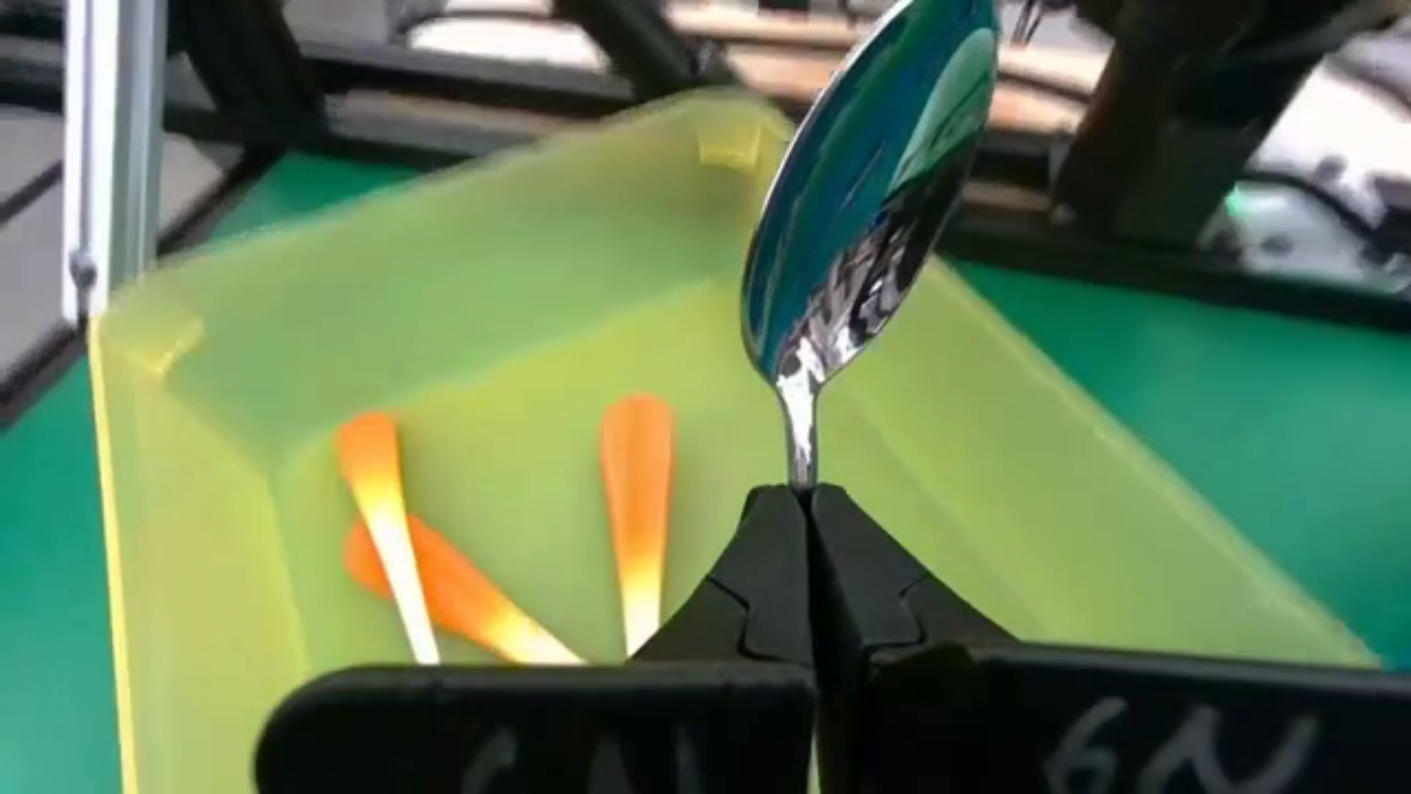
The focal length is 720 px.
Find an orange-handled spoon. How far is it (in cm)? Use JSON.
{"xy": [640, 415], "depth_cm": 22.4}
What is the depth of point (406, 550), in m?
0.195
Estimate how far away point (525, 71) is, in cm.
31.8
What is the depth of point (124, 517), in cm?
14.7
